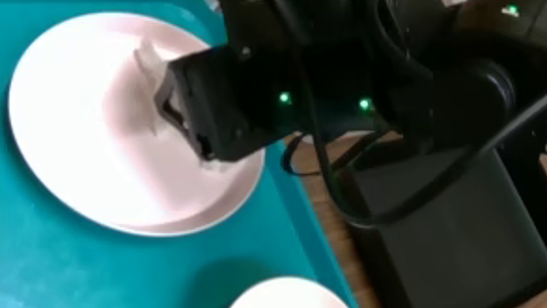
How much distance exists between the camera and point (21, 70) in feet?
1.44

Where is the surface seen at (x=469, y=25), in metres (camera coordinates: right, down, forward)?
(0.086, -0.057, 0.257)

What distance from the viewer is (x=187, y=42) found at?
52.3 cm

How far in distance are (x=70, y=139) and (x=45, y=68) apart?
53 millimetres

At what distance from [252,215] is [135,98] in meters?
0.13

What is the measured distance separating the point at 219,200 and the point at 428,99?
0.25 metres

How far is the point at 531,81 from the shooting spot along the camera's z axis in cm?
24.8

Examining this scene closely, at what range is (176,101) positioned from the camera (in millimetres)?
422

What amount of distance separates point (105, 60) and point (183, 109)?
13.5 cm

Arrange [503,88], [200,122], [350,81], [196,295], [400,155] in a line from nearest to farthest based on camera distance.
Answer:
[503,88]
[350,81]
[200,122]
[196,295]
[400,155]

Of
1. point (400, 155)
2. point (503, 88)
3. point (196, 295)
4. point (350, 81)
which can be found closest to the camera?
point (503, 88)

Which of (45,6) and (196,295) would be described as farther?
(45,6)

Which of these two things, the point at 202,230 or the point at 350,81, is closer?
the point at 350,81

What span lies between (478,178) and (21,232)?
45.0 cm

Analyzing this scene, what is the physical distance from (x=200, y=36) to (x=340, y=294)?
256mm

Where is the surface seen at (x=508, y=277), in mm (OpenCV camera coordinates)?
(244, 128, 599)

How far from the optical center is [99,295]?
0.42 meters

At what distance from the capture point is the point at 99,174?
1.476 ft

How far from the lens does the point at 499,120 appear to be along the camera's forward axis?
253 millimetres

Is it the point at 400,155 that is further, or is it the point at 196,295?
the point at 400,155

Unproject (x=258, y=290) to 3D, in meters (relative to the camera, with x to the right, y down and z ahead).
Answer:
(-0.009, 0.093, 0.423)

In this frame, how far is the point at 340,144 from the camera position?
0.58 m

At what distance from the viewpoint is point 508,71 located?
25.1 cm
